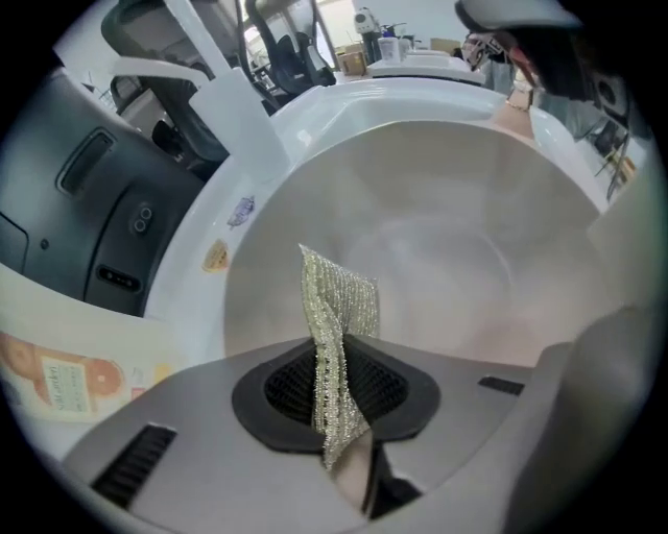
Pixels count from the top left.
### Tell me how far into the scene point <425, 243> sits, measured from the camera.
Measured from the camera, point <425, 243> is 16.1 centimeters away.

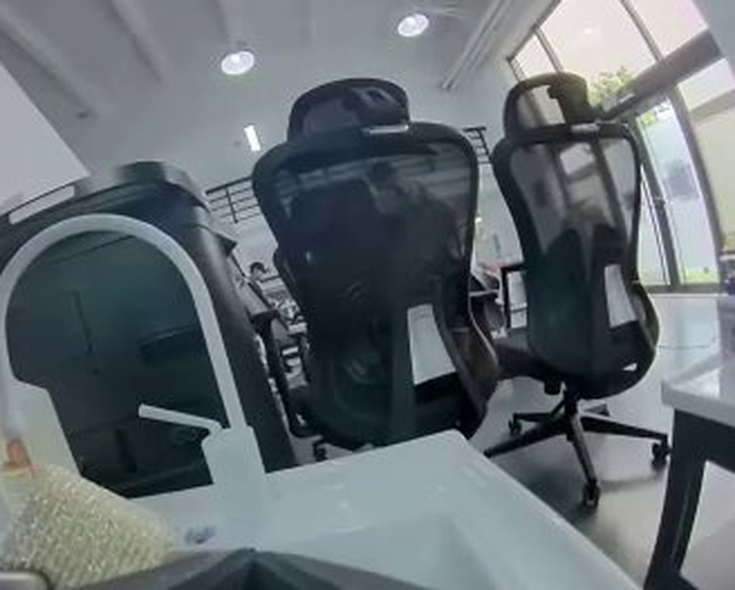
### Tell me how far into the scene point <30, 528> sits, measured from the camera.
Measured from the camera, point <30, 528> is 8.4 centimeters away.

